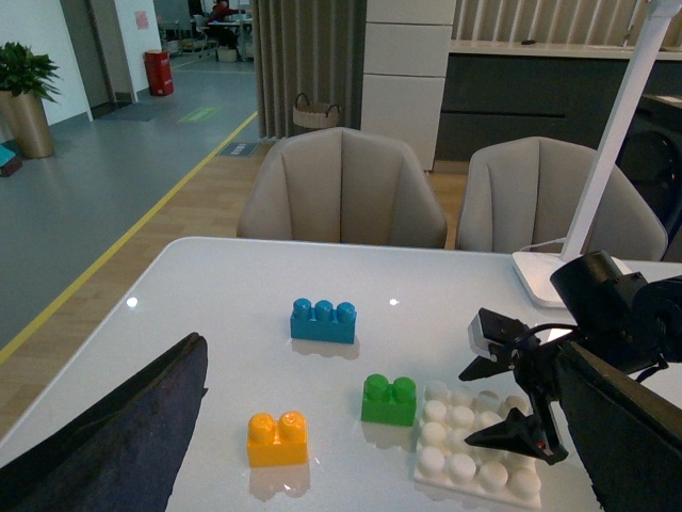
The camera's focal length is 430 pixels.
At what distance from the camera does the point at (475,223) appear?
94.6 cm.
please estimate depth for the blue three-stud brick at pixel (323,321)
60.9 cm.
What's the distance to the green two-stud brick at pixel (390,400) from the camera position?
48.7 cm.
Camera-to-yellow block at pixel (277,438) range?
43.8 cm.
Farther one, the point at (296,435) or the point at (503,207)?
The point at (503,207).
